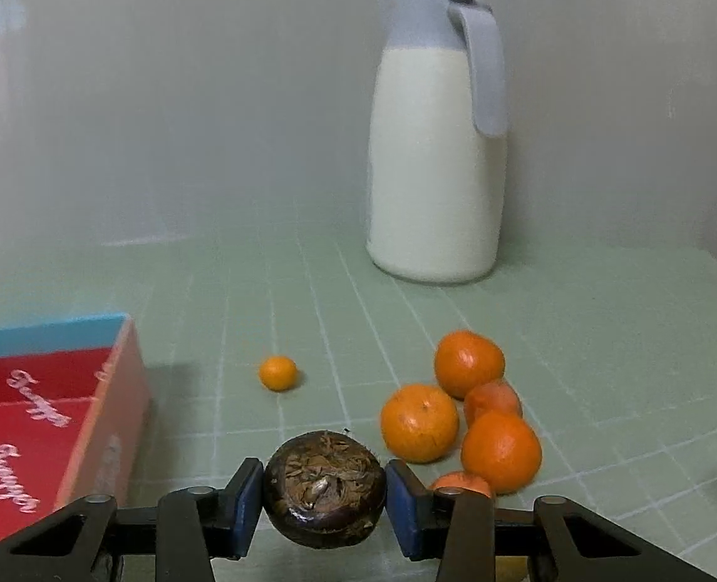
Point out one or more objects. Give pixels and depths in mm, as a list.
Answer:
- green gridded tablecloth [607,352]: 330 mm
- white jug [435,132]: 367 mm

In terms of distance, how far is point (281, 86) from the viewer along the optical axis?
1.483 feet

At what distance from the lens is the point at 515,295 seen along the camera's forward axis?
0.414 metres

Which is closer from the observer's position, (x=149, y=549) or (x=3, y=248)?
(x=149, y=549)

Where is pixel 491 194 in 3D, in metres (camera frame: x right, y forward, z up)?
(0.119, 0.404, 0.088)

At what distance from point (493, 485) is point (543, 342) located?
0.174 metres

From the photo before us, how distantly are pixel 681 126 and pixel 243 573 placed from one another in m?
0.739

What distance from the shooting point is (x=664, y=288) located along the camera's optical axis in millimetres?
451

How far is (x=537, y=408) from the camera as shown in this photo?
0.270 m

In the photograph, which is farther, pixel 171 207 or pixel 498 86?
pixel 171 207

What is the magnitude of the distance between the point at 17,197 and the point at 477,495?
0.566 metres

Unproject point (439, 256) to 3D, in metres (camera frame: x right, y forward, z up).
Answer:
(0.072, 0.412, 0.031)

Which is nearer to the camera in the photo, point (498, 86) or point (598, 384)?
point (598, 384)

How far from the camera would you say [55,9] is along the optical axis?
1.187ft

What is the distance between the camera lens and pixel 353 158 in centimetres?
49.6

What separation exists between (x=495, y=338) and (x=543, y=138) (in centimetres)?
30.8

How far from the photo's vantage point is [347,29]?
438 millimetres

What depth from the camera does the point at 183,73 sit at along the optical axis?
0.427 m
